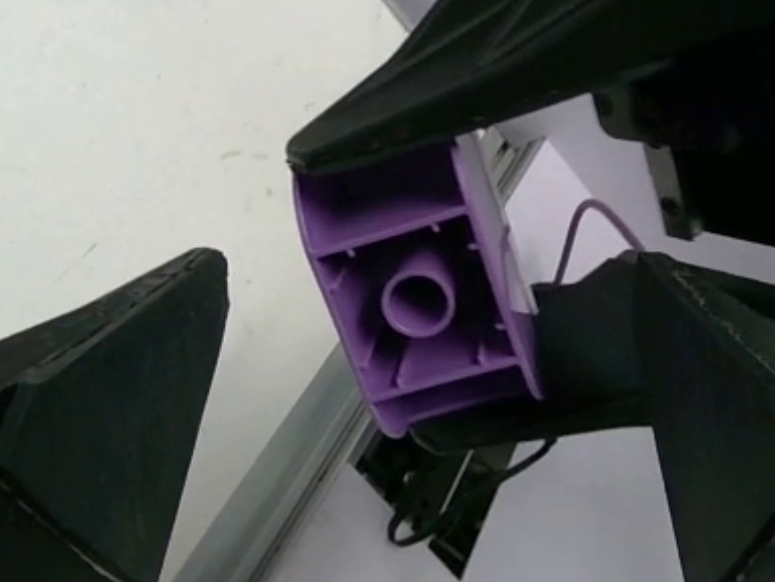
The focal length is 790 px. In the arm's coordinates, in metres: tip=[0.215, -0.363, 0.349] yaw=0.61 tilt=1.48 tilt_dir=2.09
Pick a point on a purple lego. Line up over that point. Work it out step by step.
Purple lego: pixel (409, 250)
Where the gripper would land: (425, 267)
Offset right in the image ≈ -0.004 m
Offset up in the image ≈ 0.003 m
Image right, in the arm's axes = (cos(yaw), sin(yaw)) = (cos(0.61), sin(0.61)) = (0.820, 0.573)
Image up, in the arm's axes = (-sin(yaw), cos(yaw)) = (-0.573, 0.820)
Move = offset right × image right + offset up × image up = -0.004 × (0.820, 0.573) + 0.003 × (-0.573, 0.820) = (-0.005, 0.000) m
Goal = tip + move = (0.215, -0.363) + (-0.005, 0.000) = (0.210, -0.363) m
Distance to move = √((-0.005)² + 0.000²) = 0.005 m
Lined up before moving (within 0.02 m)? 0.005 < 0.02, so yes
